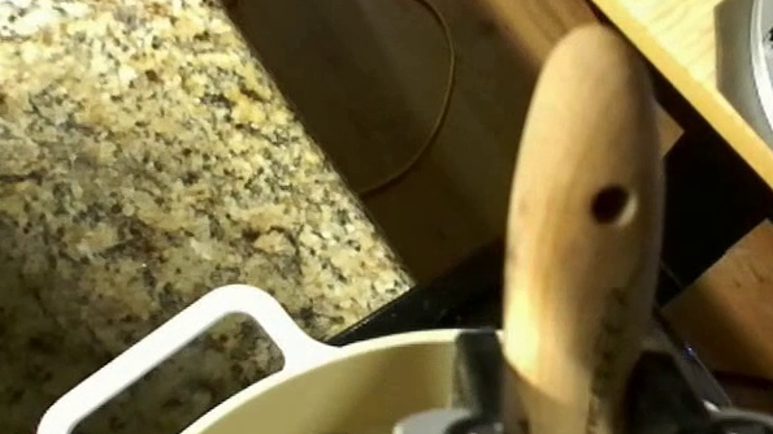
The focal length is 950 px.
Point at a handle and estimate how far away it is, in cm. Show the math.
Location: (582, 225)
Edges: (506, 259), (655, 276)
Span in pixels = √((655 - 506)² + (276 - 259)²) = 150 px
True span ≈ 2.3 cm
Distance = focal length × true span / span in pixels = 950 × 2.3 / 150 = 14.6 cm
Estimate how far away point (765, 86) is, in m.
0.476
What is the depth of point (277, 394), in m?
0.269
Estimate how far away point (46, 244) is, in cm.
44.7
